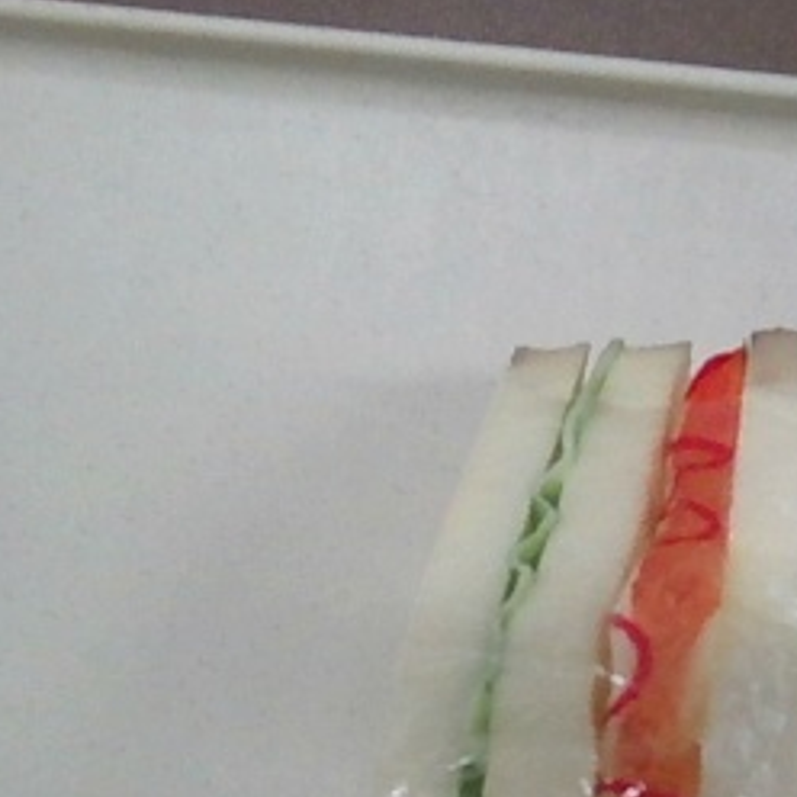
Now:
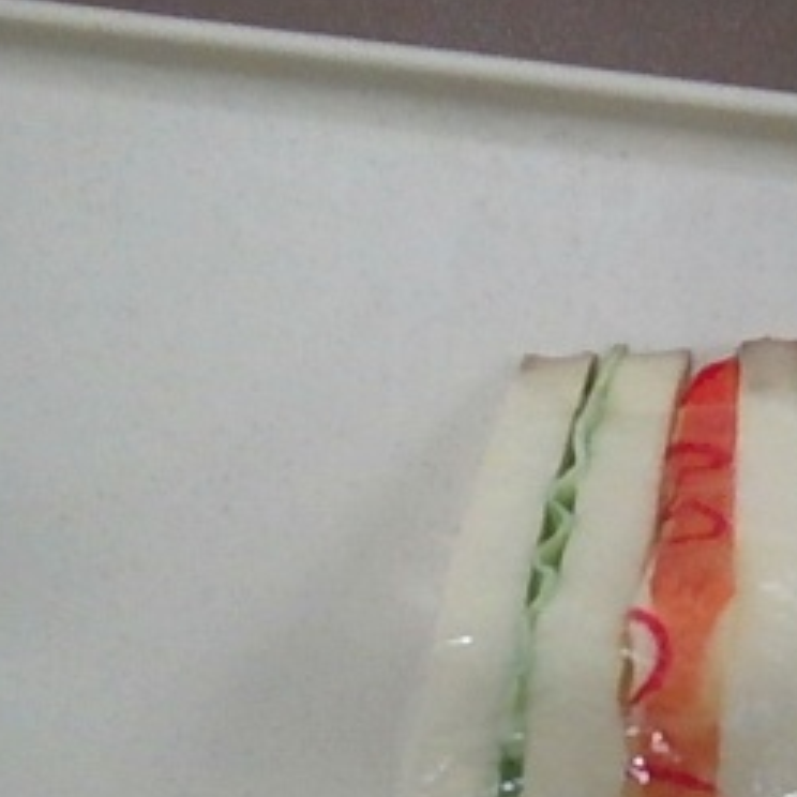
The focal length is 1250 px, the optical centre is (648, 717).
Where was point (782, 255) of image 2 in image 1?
[727, 213]
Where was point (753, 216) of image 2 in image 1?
[700, 179]
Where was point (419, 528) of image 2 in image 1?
[411, 469]
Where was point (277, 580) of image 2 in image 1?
[284, 520]
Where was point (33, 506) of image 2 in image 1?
[60, 460]
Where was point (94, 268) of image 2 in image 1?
[108, 241]
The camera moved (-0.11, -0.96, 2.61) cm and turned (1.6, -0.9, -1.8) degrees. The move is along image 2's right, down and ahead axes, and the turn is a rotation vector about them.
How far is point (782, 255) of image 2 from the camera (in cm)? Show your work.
Match in image 1: (727, 213)
Lens distortion: small
With the camera's turn undone = (727, 213) rotated by (-1.6, 0.9, 1.8) degrees = (761, 256)
Disparity in x = 761 - 782 = -21 px
Pixels from centre = 761 - 648 = 113 px
Depth = (focal length * move right - pixels from centre * move ahead) / disparity = (1250 * (-0.11) - 113 * 2.61) / (-21) = (-137.5 - 294.93) / (-21) = -432.43 / (-21) = 20.6 cm
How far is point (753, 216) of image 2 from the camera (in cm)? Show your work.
Match in image 1: (700, 179)
Lens distortion: small
With the camera's turn undone = (700, 179) rotated by (-1.6, 0.9, 1.8) degrees = (735, 222)
Disparity in x = 735 - 753 = -18 px
Pixels from centre = 735 - 648 = 87 px
Depth = (focal length * move right - pixels from centre * move ahead) / disparity = (1250 * (-0.11) - 87 * 2.61) / (-18) = (-137.5 - 227.07) / (-18) = -364.57 / (-18) = 20.3 cm
